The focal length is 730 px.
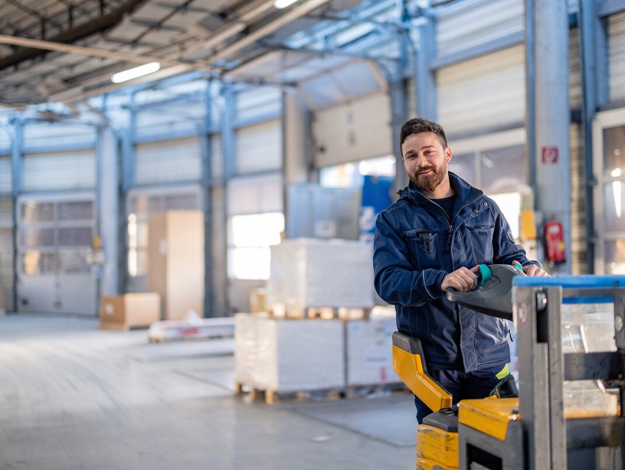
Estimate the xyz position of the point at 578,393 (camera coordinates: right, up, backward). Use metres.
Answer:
(0.70, -0.41, -1.91)

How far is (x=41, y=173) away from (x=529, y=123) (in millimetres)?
15072

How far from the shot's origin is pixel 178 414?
20.7 feet

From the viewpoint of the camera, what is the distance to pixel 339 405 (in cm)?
666

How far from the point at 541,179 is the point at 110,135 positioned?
501 inches

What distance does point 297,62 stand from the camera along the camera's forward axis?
11.1 m

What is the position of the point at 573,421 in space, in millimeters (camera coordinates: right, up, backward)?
(666, -476, -1866)

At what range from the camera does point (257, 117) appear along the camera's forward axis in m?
15.1

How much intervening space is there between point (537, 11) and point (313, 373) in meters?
4.25

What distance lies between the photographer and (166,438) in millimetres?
5438

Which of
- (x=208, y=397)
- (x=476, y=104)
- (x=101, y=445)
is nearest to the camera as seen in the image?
(x=101, y=445)

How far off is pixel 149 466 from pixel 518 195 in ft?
19.0

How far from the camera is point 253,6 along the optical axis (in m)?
8.67

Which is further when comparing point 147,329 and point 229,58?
point 147,329

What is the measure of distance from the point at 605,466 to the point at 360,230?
28.9ft

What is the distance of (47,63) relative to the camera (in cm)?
1170

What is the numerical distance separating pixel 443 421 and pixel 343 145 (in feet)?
34.0

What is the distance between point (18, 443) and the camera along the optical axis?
5.32 metres

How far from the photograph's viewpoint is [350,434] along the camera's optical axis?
552 cm

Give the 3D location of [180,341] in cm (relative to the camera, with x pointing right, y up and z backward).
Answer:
(-227, -183, -1262)

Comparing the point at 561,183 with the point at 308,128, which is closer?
the point at 561,183

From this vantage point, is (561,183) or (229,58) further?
(229,58)

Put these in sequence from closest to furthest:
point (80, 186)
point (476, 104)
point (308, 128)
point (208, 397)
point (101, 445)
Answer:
point (101, 445)
point (208, 397)
point (476, 104)
point (308, 128)
point (80, 186)
